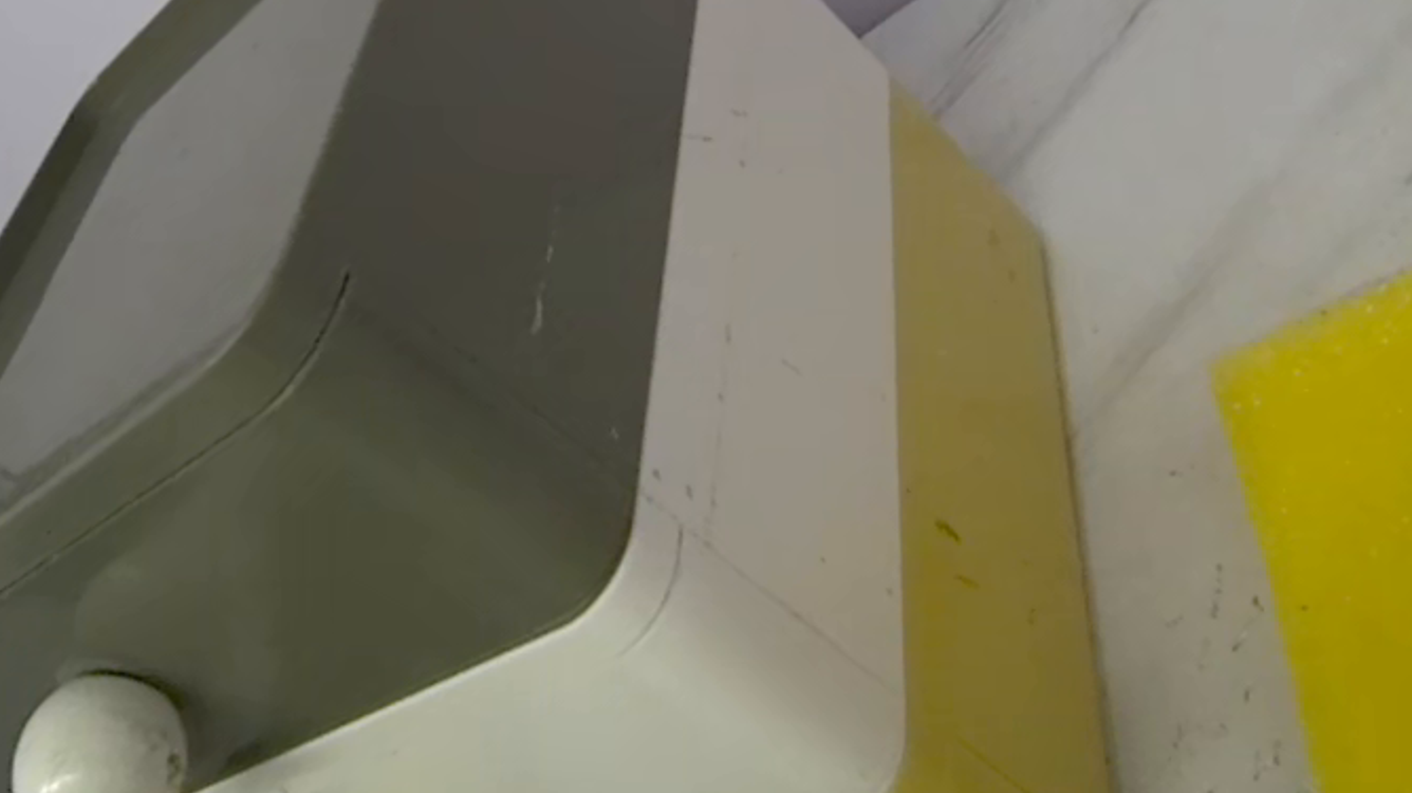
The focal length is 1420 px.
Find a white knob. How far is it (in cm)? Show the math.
Location: (100, 766)
Edge pixels: (13, 767), (187, 767)
Size in pixels = 187 - 13 = 174 px
Actual size ≈ 2.7 cm
Depth = focal length × actual size / size in pixels = 1420 × 2.7 / 174 = 22.0 cm
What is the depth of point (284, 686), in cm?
23.7
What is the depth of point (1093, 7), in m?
0.458
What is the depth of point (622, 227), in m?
0.251
